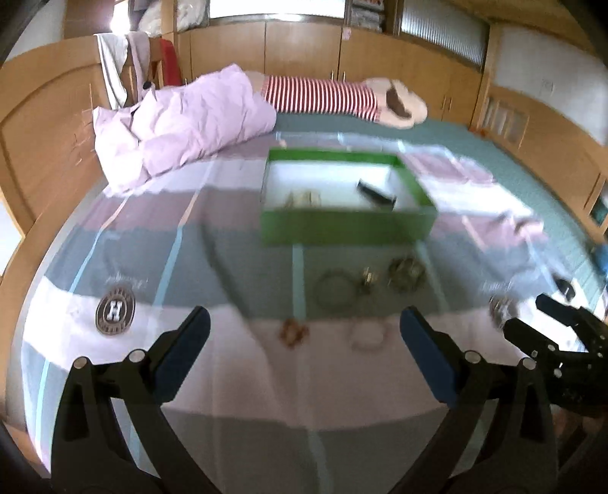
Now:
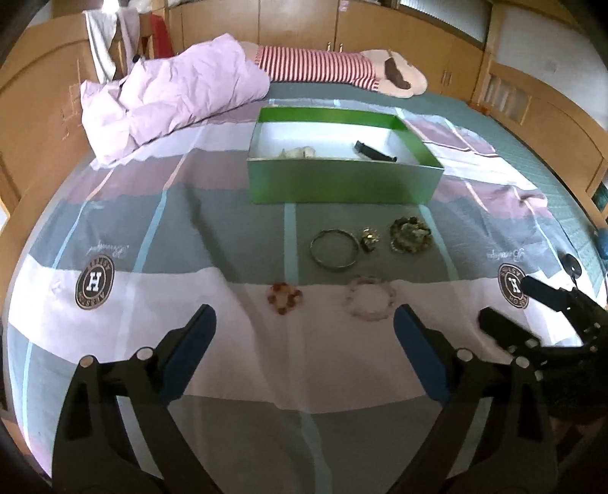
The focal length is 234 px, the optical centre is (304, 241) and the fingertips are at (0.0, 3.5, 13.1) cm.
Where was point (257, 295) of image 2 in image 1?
[269, 330]
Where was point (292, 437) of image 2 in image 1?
[300, 451]
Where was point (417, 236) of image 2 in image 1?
[412, 276]
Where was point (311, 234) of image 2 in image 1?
[317, 275]
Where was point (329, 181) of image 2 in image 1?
[333, 226]
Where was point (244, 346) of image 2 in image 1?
[258, 374]
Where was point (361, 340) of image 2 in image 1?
[360, 369]
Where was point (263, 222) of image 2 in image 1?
[273, 263]
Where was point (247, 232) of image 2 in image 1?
[259, 272]
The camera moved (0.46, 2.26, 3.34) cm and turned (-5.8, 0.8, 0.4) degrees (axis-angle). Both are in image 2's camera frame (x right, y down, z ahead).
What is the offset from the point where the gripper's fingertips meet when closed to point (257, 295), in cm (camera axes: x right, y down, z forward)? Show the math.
Match in image 1: (269, 330)
Lens distortion: too large to triangulate
Depth by eye ≈ 22.9 cm
Right of the camera ≈ -4.7 cm
Down from the camera ≈ 5.5 cm
From the fingertips = (right, down, depth) - fingertips = (-4.7, 5.5, 22.9) - (0.0, 3.5, 13.1) = (-4.7, 2.0, 9.8) cm
Between the fingers? no
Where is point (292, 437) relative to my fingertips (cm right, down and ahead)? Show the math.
Match in image 1: (300, 451)
Lens distortion: too large to triangulate
Depth by eye ≈ 14.3 cm
Right of the camera ≈ -1.0 cm
Down from the camera ≈ 16.3 cm
From the fingertips = (right, down, depth) - fingertips = (-1.0, 16.3, 14.3) - (0.0, 3.5, 13.1) = (-1.0, 12.8, 1.2) cm
Between the fingers? no
